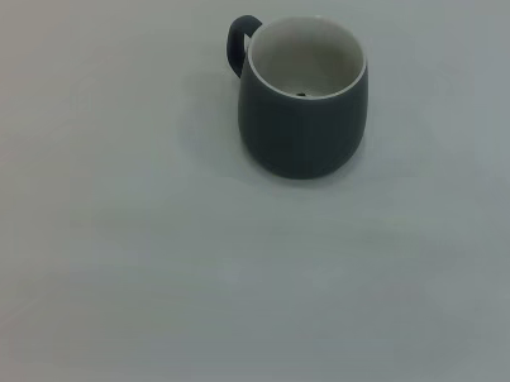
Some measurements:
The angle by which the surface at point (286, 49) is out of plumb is 6 degrees.
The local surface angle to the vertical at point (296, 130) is 7 degrees.
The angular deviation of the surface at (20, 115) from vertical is 90 degrees.
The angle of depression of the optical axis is 58 degrees.
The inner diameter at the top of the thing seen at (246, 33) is 0.072m.
